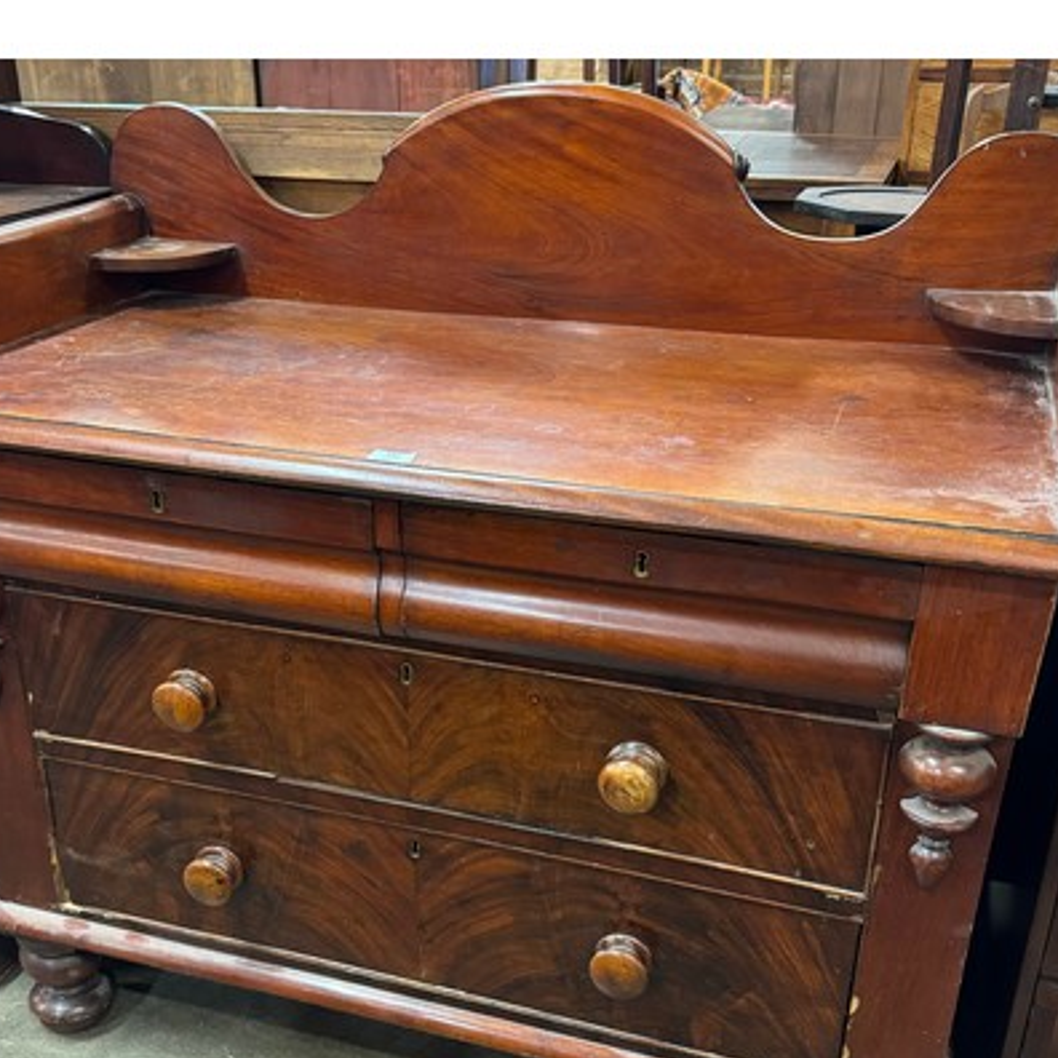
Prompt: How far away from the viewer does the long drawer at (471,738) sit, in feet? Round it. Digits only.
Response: 7

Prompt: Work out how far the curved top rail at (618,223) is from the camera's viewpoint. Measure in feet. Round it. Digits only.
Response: 8

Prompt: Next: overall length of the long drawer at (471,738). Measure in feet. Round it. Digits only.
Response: 3

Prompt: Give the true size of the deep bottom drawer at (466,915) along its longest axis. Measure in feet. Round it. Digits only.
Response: 3

